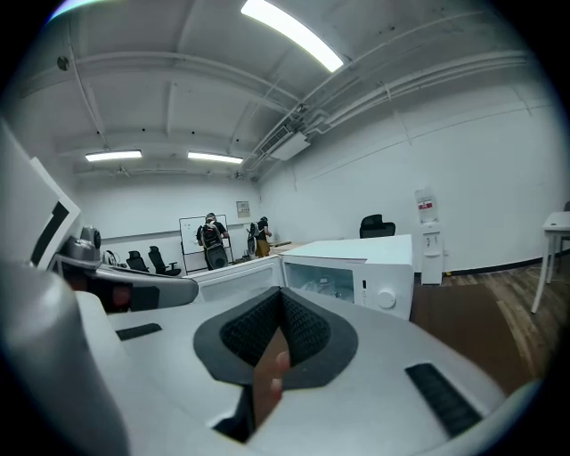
Find the real distance, not the image one, between the surface at (383, 142) and the cup at (322, 288). Looks like 2.59 m.
Need the farther of the surface at (383, 142) and the surface at (158, 244) from the camera. The surface at (158, 244) lies farther out.
distance from camera to the cup at (322, 288)? The camera is 0.45 m from the cup at (322, 288).
What's the camera's distance to the surface at (234, 147)? It's about 3.08 m away.
How far is the surface at (377, 204) from me, looking through this camera? 2.00 m.
